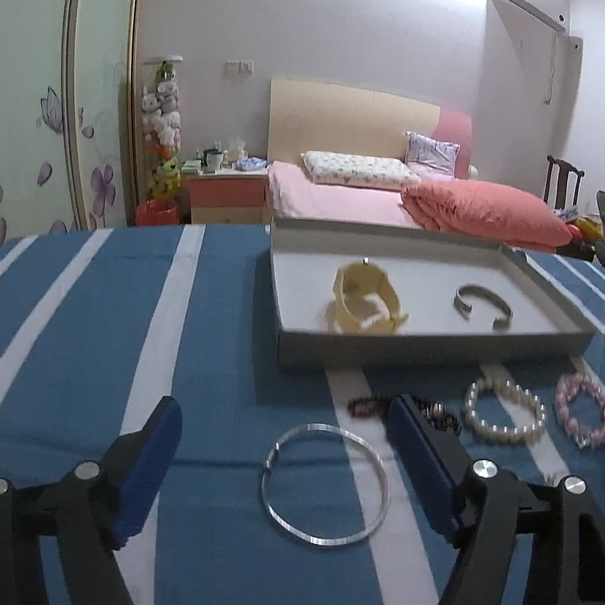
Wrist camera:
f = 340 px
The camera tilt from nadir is 57°.
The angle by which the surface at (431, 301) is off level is 1°.
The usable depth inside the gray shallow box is 3 cm.
